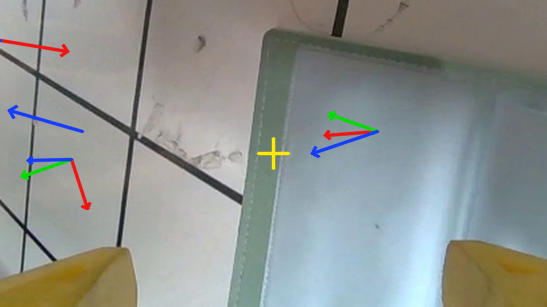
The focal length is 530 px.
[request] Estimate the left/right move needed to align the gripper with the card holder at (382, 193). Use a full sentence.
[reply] Measured sideways from the fingers, the position of the card holder at (382, 193) is 30 mm to the right.
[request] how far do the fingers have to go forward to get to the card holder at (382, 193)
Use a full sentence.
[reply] The gripper's remaining advance to be level with the card holder at (382, 193) is 56 mm.
